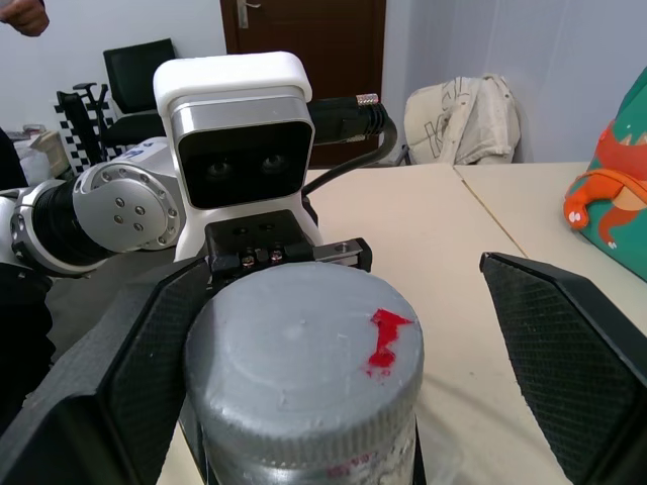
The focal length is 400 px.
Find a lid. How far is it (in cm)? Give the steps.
Position in the image: (306, 354)
Endpoints: (186, 375), (423, 353)
Size in the image = √((423 − 186)² + (375 − 353)²) = 238 px
Actual size ≈ 4.4 cm
Depth = focal length × actual size / size in the image = 400 × 4.4 / 238 = 7.4 cm
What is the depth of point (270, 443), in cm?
6.3
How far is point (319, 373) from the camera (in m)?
0.070
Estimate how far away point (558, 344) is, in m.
0.071
